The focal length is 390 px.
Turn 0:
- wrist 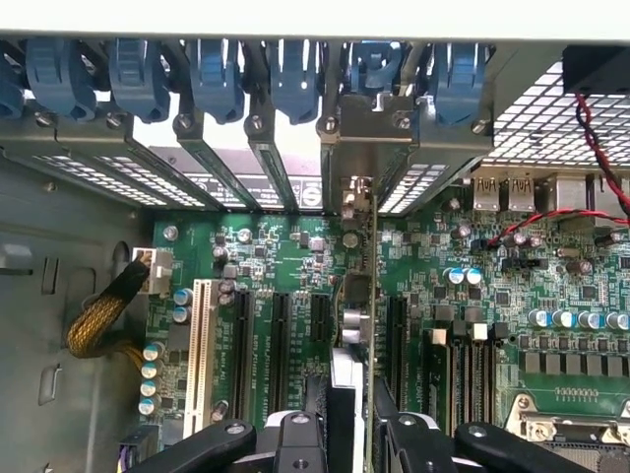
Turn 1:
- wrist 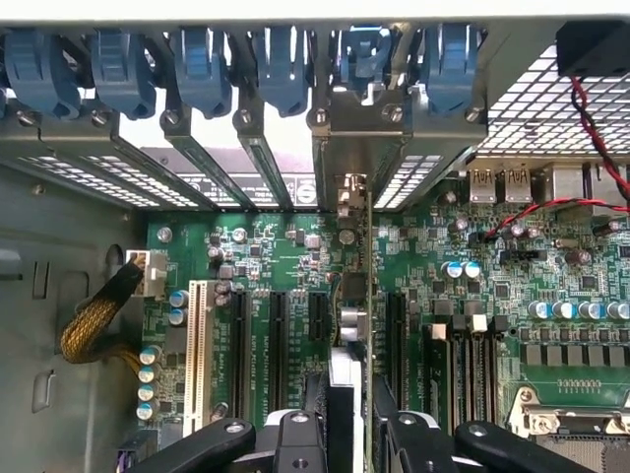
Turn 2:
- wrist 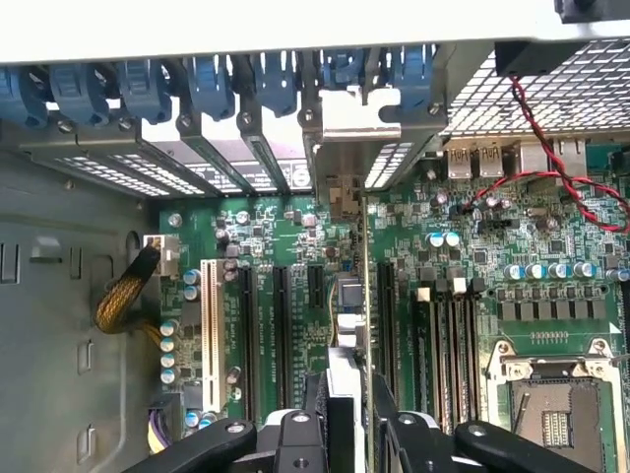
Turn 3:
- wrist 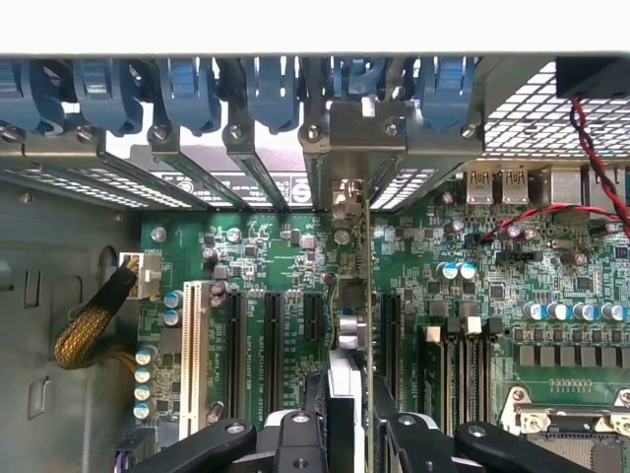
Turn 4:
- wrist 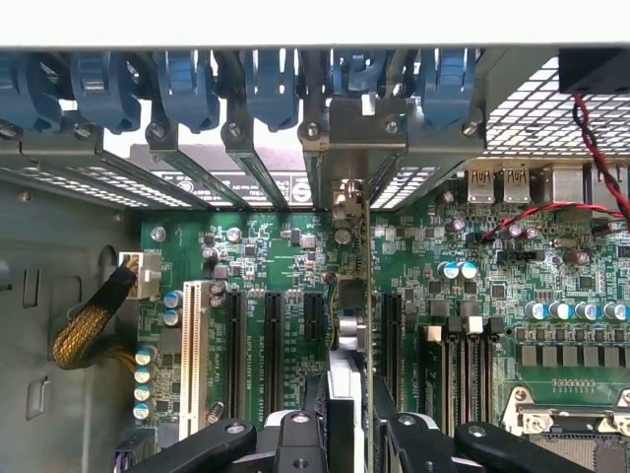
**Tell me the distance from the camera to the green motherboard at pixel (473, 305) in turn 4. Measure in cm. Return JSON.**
{"result_cm": 20.4}

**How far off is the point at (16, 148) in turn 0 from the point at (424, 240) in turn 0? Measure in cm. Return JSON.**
{"result_cm": 18.2}

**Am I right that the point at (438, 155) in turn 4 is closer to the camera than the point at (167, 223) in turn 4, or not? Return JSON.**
{"result": true}

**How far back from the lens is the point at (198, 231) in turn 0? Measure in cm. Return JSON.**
{"result_cm": 21.8}

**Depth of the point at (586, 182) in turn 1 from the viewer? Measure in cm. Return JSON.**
{"result_cm": 18.4}

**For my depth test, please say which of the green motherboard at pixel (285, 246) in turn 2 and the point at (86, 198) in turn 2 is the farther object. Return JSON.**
{"result": "green motherboard at pixel (285, 246) in turn 2"}

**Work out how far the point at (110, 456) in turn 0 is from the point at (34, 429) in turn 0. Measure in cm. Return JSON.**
{"result_cm": 5.9}

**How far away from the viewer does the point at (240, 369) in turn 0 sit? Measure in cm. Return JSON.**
{"result_cm": 20.8}

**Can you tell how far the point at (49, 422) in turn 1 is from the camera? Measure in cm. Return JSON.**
{"result_cm": 15.3}

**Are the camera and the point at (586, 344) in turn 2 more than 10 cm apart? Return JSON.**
{"result": true}

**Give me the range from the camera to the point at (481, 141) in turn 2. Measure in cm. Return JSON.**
{"result_cm": 20.9}

